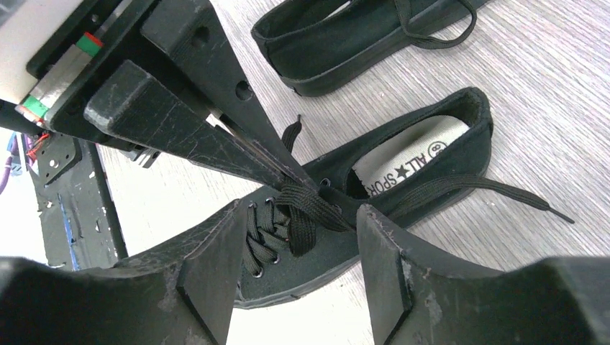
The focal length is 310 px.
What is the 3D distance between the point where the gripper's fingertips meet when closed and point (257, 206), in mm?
85

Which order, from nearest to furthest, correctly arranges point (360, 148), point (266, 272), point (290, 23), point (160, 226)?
point (360, 148) → point (266, 272) → point (290, 23) → point (160, 226)

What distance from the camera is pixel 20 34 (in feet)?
0.269

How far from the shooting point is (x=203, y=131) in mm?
126

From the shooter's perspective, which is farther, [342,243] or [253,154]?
[342,243]

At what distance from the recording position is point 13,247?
1.334 ft

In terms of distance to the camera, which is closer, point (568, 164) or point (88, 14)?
point (88, 14)

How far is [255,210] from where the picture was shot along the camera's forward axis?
226 millimetres

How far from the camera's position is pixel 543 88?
0.216 metres

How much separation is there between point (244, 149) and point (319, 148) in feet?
0.442

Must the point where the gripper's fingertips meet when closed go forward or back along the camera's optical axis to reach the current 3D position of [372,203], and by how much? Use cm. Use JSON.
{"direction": "forward", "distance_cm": 3.5}

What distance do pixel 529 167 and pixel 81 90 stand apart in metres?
0.248

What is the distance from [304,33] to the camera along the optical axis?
0.234 meters

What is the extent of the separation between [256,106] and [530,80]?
0.666 ft

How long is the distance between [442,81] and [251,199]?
17.5 centimetres

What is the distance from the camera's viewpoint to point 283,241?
0.695ft

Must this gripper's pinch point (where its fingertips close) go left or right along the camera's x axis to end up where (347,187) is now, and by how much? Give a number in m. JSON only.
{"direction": "right", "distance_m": 0.029}

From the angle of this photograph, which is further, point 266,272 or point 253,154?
point 266,272

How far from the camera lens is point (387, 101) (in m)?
0.258

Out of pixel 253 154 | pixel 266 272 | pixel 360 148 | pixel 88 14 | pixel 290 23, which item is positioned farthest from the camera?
pixel 290 23

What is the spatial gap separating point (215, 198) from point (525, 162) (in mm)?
258

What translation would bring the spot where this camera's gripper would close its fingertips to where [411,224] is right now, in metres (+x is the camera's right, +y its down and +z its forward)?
(0.071, 0.017, 0.053)

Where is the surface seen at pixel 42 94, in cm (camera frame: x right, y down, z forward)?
(-7.8, -2.3, 9.1)

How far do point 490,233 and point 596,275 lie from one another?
0.200m

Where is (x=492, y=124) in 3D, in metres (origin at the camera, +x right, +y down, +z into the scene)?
(0.103, -0.027, 0.171)

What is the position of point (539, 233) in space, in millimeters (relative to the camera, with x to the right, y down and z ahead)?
(150, 38, 198)

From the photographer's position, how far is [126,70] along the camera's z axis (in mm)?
93
